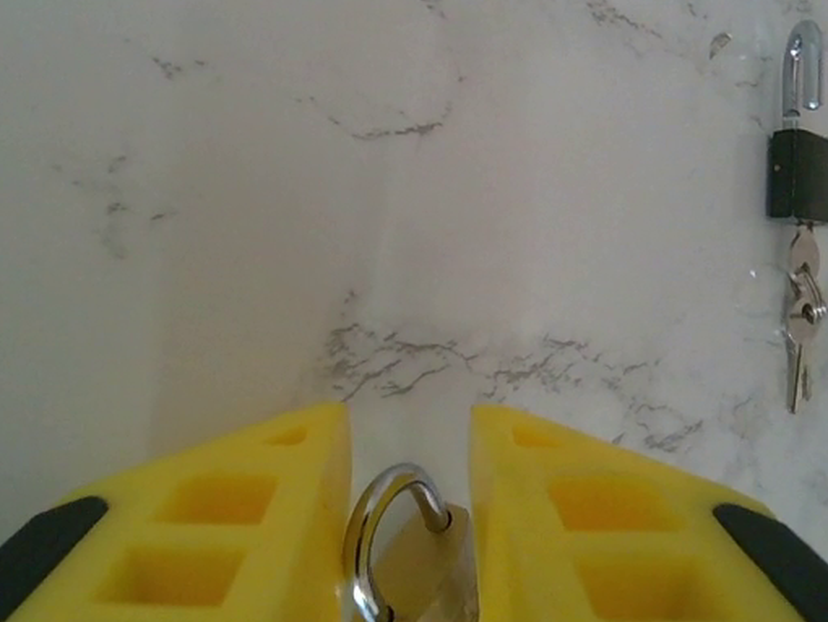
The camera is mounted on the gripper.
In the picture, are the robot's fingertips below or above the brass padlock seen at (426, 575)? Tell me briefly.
In the picture, the robot's fingertips are above the brass padlock seen at (426, 575).

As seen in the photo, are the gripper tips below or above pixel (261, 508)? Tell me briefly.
The gripper tips appear above pixel (261, 508) in the photo.

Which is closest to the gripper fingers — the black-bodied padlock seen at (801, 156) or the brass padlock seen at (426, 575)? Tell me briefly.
Closest is the brass padlock.

